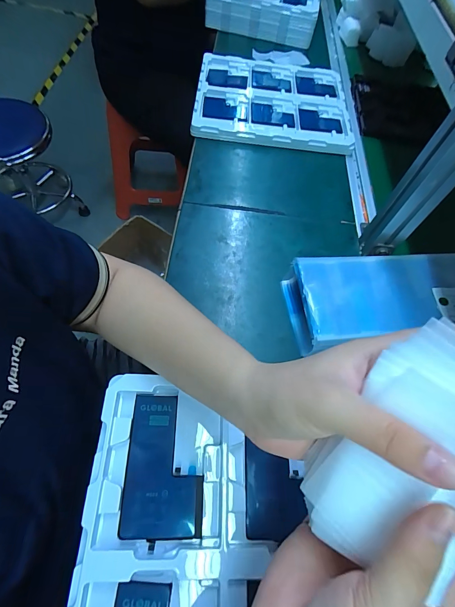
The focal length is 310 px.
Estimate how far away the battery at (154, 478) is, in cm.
26.3
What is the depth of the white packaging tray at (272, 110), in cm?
65.2
